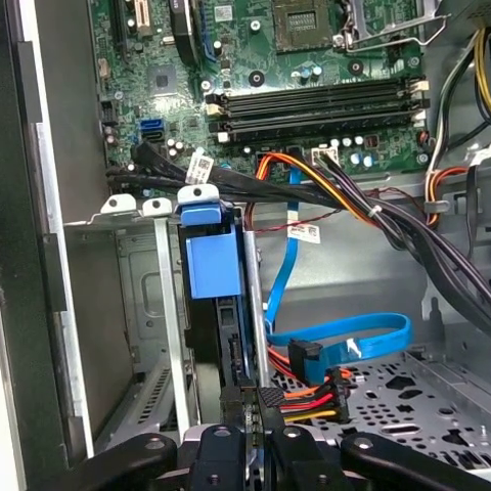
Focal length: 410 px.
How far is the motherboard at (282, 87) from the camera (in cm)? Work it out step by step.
Actual size ≈ 24.2 cm
Edges: (98, 87), (427, 87)
Size in pixels = 427 − 98 = 329 px
Distance from the camera = focal length × actual size / size in pixels = 410 × 24.2 / 329 = 30.2 cm
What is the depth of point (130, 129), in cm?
30.9
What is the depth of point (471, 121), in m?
0.312
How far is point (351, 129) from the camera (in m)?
0.303
